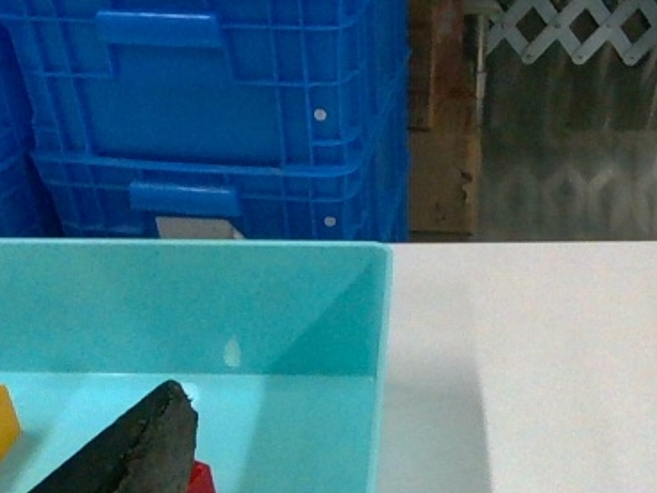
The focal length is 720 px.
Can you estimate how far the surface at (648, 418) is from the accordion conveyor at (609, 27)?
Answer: Approx. 47.8 inches
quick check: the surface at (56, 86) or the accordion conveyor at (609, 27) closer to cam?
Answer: The surface at (56, 86)
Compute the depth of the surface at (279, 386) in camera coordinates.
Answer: Approx. 18.8 inches
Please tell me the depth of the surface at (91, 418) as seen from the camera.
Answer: Approx. 18.4 inches
